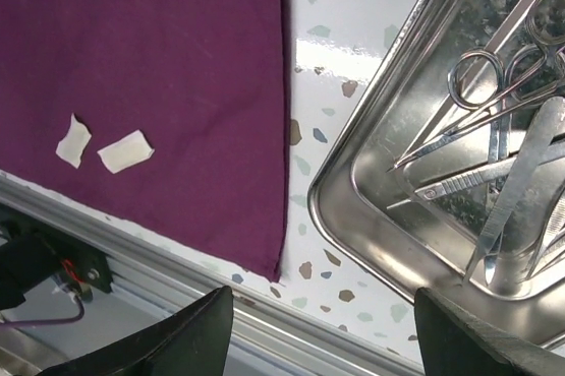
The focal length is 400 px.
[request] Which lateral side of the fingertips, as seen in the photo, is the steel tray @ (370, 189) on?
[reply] Right
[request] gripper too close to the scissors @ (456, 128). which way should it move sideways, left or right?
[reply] Left
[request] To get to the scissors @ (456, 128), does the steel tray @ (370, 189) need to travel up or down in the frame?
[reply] Up
